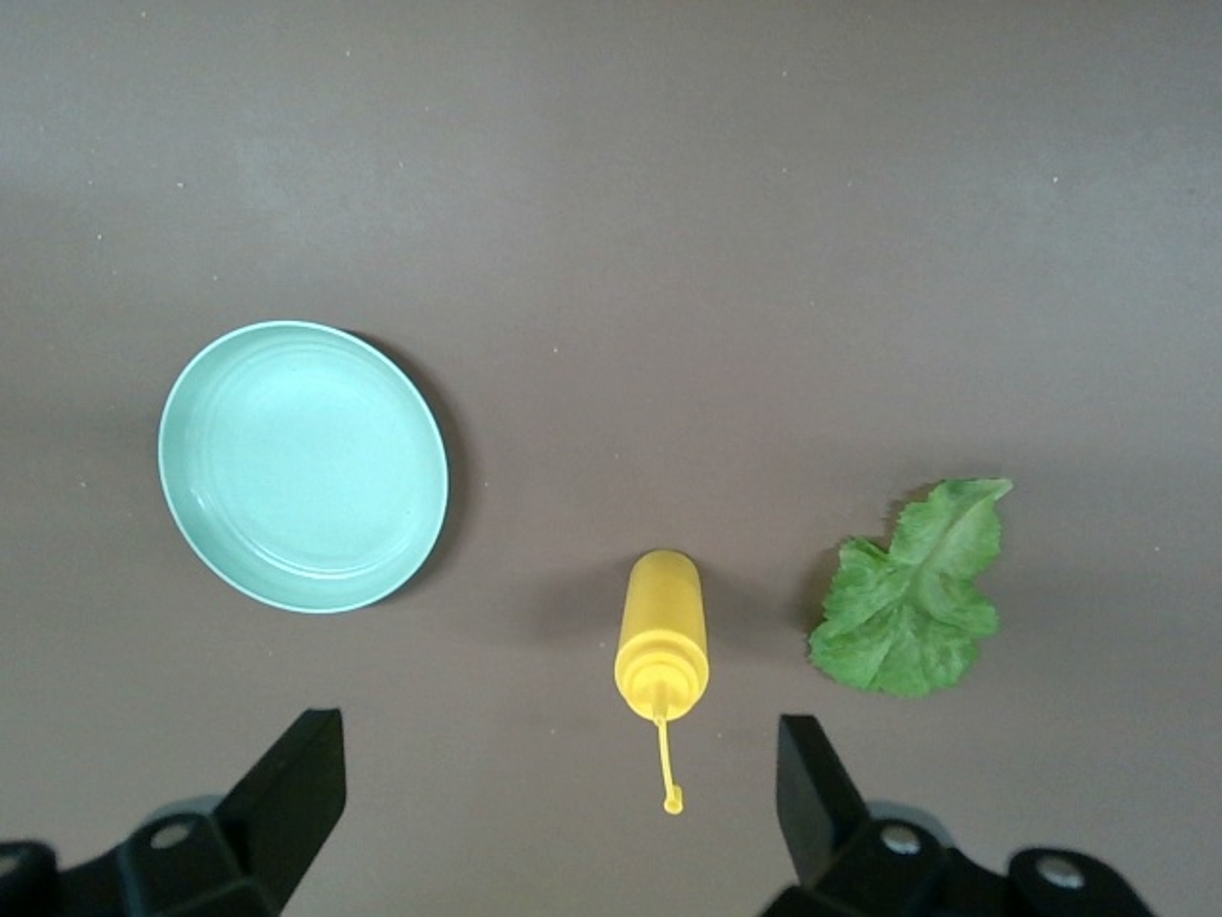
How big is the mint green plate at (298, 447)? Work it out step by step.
Physical size ≈ 19.9 cm
Opposite edges: (196, 360), (412, 576)
Size in the image = √((412 - 196)² + (576 - 360)²) = 305 px
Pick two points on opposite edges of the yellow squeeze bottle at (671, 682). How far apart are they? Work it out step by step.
Physical size ≈ 4.1 cm
Opposite edges: (617, 682), (707, 682)
Size in the image = 707 - 617 = 90 px
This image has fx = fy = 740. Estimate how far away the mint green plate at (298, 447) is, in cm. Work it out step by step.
Distance = focal length × physical size / size in the image = 740 × 19.9 / 305 = 48.3 cm
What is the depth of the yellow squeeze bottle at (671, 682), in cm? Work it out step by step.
Distance = focal length × physical size / size in the image = 740 × 4.1 / 90 = 33.7 cm
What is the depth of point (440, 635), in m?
0.530
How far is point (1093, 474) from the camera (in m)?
0.467
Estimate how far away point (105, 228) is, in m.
0.489
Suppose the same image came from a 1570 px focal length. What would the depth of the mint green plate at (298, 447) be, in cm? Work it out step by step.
Distance = focal length × physical size / size in the image = 1570 × 19.9 / 305 = 102.4 cm
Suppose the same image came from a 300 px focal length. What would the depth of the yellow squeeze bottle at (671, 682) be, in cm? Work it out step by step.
Distance = focal length × physical size / size in the image = 300 × 4.1 / 90 = 13.7 cm
